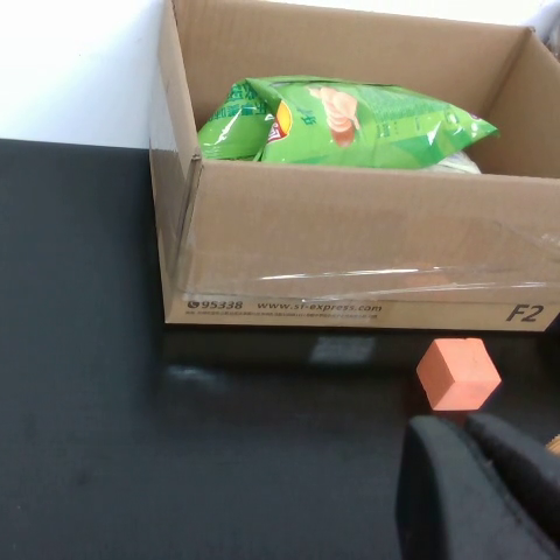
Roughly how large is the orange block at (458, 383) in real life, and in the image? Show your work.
Real size ≈ 5.0 cm
Edge pixels: (457, 340), (459, 410)
Size in pixels = sqrt((459 - 457)^2 + (410 - 340)^2) = 70 px
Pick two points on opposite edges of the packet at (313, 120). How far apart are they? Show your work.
Real size ≈ 20.9 cm
Edge pixels: (213, 115), (495, 131)
Size in pixels = sqrt((495 - 213)^2 + (131 - 115)^2) = 282 px
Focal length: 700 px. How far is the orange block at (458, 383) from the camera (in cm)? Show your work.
Distance = focal length * real size / size in pixels = 700 * 5.0 / 70 = 50.0 cm
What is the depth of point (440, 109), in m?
0.508
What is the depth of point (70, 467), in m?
0.429
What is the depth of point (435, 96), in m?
0.626
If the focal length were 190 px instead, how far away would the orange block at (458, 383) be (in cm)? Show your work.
Distance = focal length * real size / size in pixels = 190 * 5.0 / 70 = 13.6 cm
